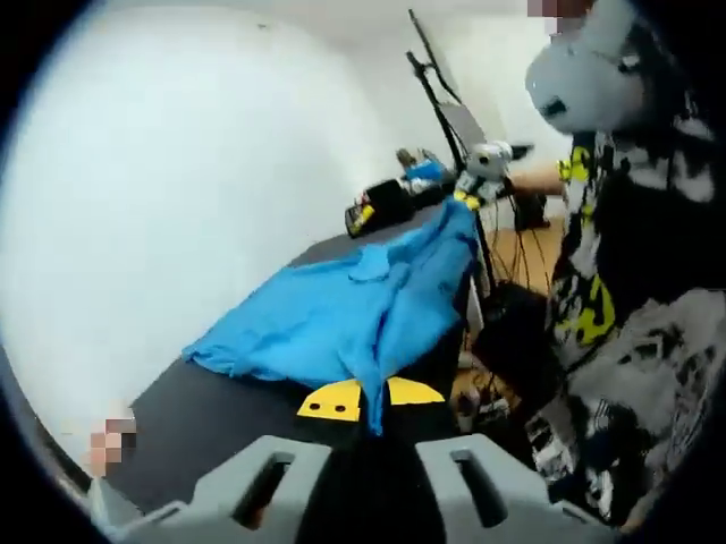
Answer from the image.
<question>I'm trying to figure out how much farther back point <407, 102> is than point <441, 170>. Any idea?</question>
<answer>0.31m</answer>
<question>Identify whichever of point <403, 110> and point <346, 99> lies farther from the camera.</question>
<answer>point <403, 110></answer>
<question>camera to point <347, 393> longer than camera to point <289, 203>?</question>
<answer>no</answer>
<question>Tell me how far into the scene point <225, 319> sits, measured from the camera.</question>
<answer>0.55m</answer>
